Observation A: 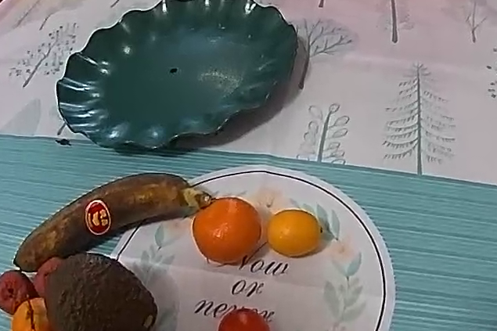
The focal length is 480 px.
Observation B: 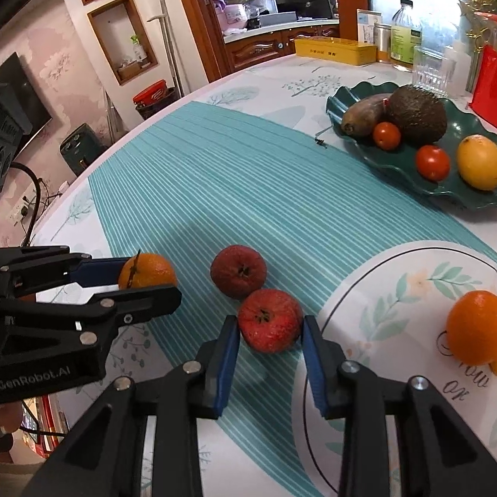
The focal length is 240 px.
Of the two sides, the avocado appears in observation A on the left.
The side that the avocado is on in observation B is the right.
